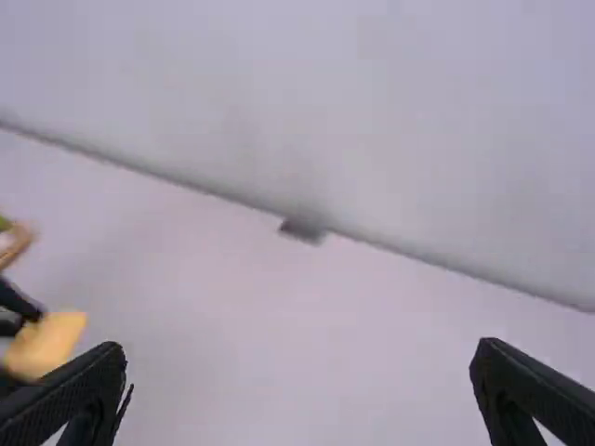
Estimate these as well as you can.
**Question:** The distance from the gripper fingertips to the held block at (47, 346) is what?
**Answer:** Distance is 0.160 m.

